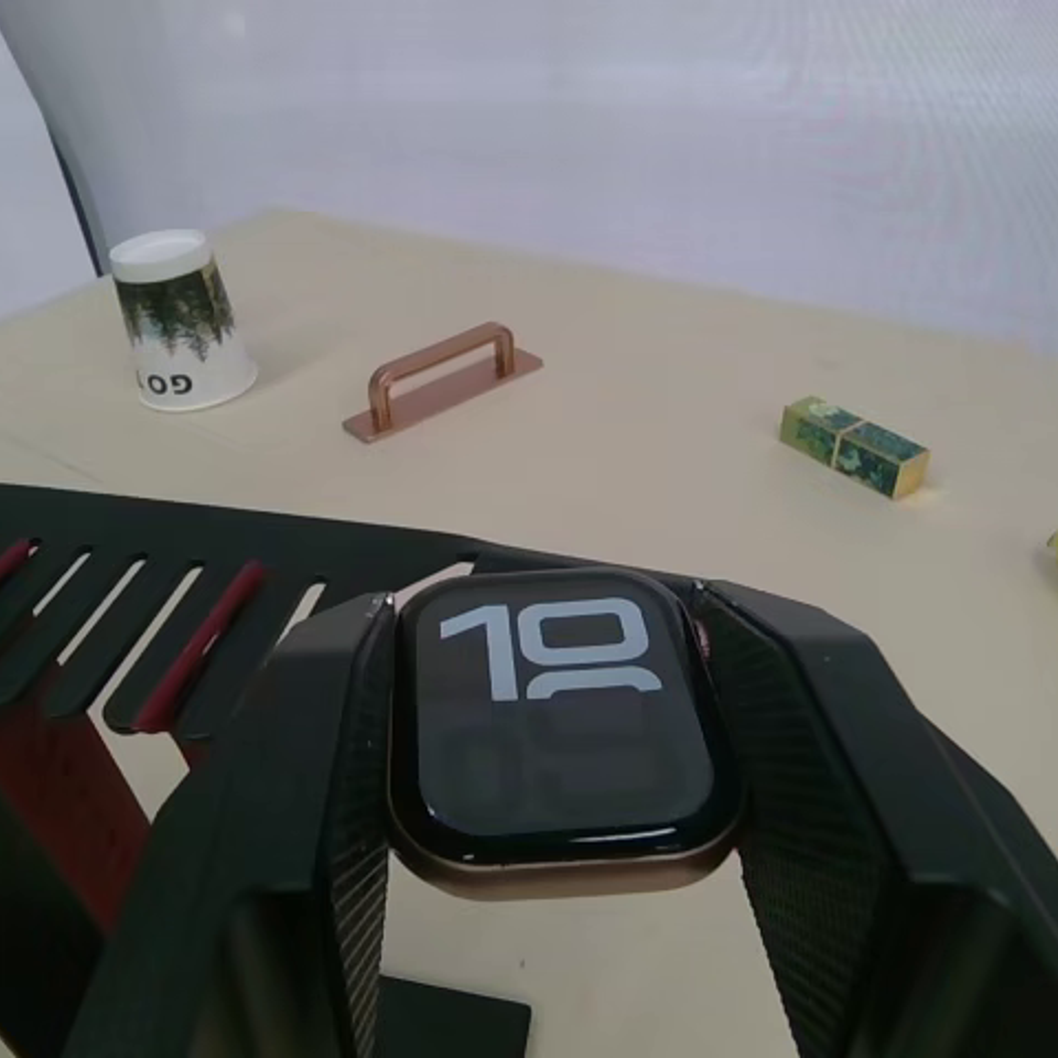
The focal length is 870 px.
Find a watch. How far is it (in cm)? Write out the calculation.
Pixel: (560, 761)
Opposite edges: (390, 742), (720, 722)
Size in pixels = √((720 - 390)² + (742 - 722)²) = 331 px
Actual size ≈ 3.2 cm
Depth = focal length × actual size / size in pixels = 870 × 3.2 / 331 = 8.4 cm
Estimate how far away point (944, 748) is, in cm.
6.5
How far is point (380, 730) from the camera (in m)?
0.082
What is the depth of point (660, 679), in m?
0.088
